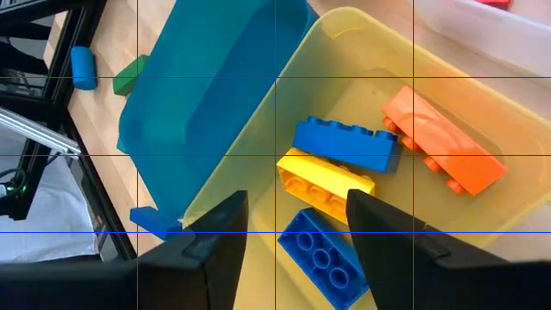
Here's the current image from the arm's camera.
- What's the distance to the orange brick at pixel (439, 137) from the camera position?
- 0.143 m
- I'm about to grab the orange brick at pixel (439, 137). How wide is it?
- 0.024 m
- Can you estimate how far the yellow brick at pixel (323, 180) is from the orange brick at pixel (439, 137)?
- 0.069 m
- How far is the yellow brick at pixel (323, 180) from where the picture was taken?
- 0.178 m
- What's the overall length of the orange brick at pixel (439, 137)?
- 0.064 m
